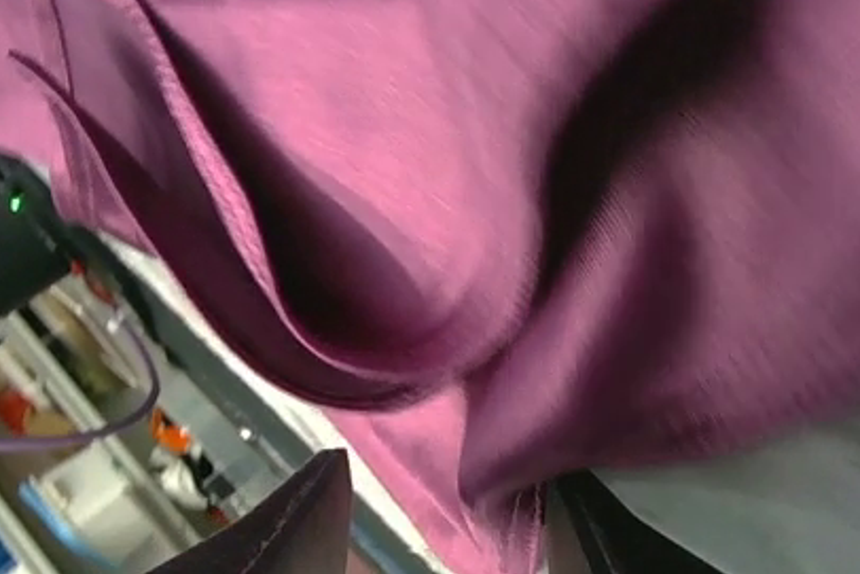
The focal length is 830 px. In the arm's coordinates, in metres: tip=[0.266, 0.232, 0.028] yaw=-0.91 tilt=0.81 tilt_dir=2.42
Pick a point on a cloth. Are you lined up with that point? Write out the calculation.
Cloth: pixel (566, 157)
Where the gripper would land if lowered straight down: (473, 443)
Gap right in the picture ~ 0.013 m
Gap up in the picture ~ 0.079 m
Picture right, in the arm's axes = (cos(yaw), sin(yaw)) = (cos(-0.91), sin(-0.91)) = (0.614, -0.790)
Picture up, in the arm's axes = (-sin(yaw), cos(yaw)) = (0.790, 0.614)
Move = gap right * picture right + gap up * picture up = 0.013 * (0.614, -0.790) + 0.079 * (0.790, 0.614) = (0.070, 0.038) m
New position = tip + move = (0.266, 0.232) + (0.070, 0.038) = (0.336, 0.270) m
Length of the move = sqrt(0.070**2 + 0.038**2) = 0.080 m
Lined up (within 0.02 m)? 0.080 >= 0.02, so no
